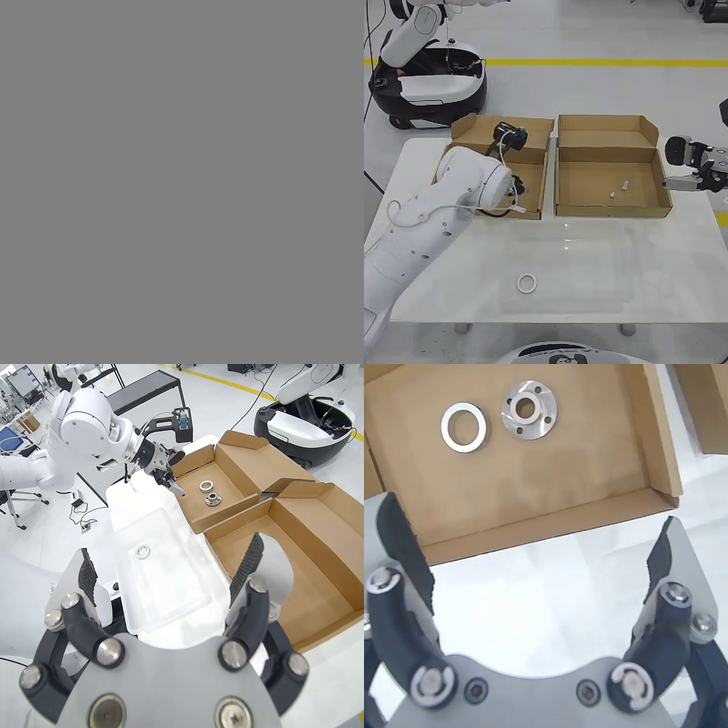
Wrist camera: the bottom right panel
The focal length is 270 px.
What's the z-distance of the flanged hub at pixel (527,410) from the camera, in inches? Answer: 9.4 in.
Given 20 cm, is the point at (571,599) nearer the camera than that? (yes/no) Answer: No.
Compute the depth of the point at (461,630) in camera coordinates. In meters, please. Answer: 0.352 m.
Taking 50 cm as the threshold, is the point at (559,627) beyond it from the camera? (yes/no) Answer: No.
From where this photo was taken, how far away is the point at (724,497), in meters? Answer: 0.250 m.
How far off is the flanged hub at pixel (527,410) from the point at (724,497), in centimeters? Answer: 20.5 cm.
